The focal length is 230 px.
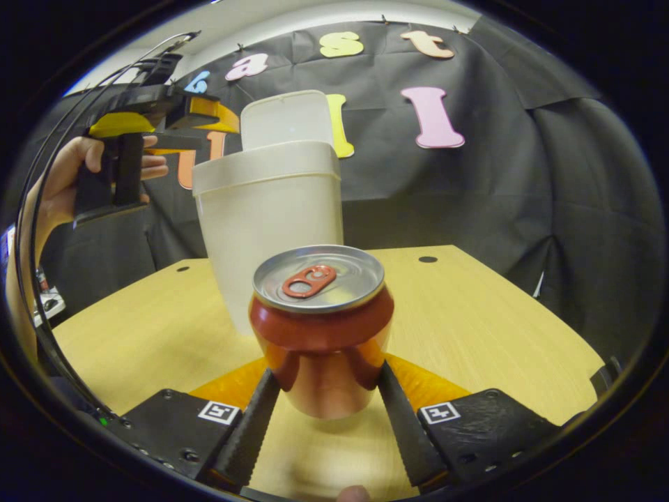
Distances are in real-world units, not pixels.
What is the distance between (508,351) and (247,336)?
391 millimetres

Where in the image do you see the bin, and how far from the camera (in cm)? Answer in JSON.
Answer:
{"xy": [267, 209], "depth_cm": 25.7}

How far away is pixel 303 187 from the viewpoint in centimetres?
25.0

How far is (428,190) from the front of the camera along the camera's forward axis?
642mm

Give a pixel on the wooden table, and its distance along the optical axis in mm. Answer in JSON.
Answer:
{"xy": [475, 314], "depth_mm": 300}

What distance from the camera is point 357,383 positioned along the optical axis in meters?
0.093

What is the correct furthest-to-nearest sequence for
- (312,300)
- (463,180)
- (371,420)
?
1. (463,180)
2. (371,420)
3. (312,300)

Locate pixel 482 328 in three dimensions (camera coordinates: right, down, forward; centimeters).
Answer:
(22.3, 13.0, 26.1)

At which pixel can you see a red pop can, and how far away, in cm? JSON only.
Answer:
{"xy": [321, 327], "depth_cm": 7.6}

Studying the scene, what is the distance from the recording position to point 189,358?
25.0 cm

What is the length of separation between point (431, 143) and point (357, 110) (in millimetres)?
281

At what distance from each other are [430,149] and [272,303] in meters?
0.726

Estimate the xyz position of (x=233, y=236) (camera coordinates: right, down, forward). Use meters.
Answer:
(-0.133, -0.023, 0.272)

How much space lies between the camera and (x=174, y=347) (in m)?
0.270

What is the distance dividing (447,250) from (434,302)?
1.121 ft

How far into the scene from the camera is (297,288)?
8.5 centimetres

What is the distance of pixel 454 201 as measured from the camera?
63.2 centimetres

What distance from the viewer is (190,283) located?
56.5 centimetres

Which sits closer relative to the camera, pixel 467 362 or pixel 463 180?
pixel 467 362

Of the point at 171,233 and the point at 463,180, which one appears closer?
the point at 463,180
